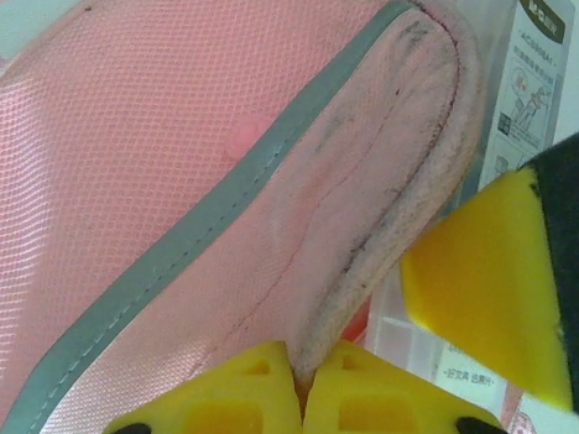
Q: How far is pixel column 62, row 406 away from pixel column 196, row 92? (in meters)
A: 0.093 meters
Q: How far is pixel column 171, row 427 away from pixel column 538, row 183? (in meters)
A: 0.061 meters
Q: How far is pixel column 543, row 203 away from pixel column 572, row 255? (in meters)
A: 0.008 meters
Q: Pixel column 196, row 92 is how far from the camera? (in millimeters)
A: 146 millimeters
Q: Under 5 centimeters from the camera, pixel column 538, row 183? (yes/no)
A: no
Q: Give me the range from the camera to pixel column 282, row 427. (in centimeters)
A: 6.5 centimeters
